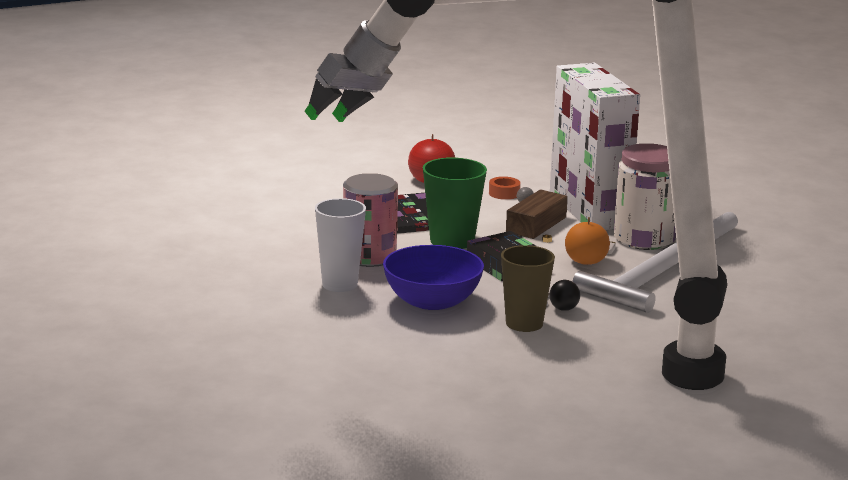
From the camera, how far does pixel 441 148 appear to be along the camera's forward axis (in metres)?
2.619

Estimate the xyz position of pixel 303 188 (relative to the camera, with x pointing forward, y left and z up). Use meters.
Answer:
(2.620, 0.181, 0.077)

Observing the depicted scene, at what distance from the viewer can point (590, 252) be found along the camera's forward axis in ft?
7.712

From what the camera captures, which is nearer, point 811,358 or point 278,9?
point 811,358

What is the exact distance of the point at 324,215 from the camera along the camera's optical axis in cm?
223.3

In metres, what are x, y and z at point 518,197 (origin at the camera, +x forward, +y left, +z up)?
(2.572, -0.139, 0.063)

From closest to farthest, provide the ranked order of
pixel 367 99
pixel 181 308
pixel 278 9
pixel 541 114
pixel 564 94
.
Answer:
pixel 367 99 → pixel 181 308 → pixel 564 94 → pixel 541 114 → pixel 278 9

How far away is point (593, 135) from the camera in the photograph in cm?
244.7

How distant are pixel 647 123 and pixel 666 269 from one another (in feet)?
2.059

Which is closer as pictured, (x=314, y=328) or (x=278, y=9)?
(x=314, y=328)

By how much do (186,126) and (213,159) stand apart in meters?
0.165

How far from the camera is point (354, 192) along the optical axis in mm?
2317

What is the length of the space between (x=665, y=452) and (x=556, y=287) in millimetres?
372

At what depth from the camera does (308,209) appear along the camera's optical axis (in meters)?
2.543

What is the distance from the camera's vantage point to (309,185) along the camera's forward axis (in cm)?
263.2

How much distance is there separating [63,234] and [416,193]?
0.518 meters

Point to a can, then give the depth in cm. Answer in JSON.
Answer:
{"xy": [376, 214], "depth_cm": 232.4}

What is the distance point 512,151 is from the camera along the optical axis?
9.165ft
